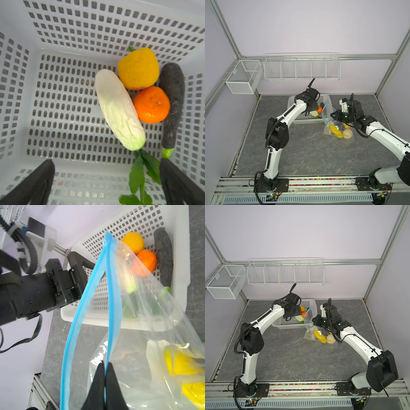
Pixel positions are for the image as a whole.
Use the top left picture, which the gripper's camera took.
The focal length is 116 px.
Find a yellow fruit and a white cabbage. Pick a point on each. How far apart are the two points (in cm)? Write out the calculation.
Yellow fruit: pixel (138, 68), depth ≈ 16.4 cm
White cabbage: pixel (119, 109), depth ≈ 17.4 cm
Offset across the image ≈ 6.1 cm
Depth offset = 17.4 − 16.4 = 1.0 cm
Distance = √(offset across the image² + depth offset²) = √(6.1² + 1.0²) = 6.2 cm
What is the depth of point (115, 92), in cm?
17.3
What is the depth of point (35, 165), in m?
0.20
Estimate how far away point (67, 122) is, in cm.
20.9
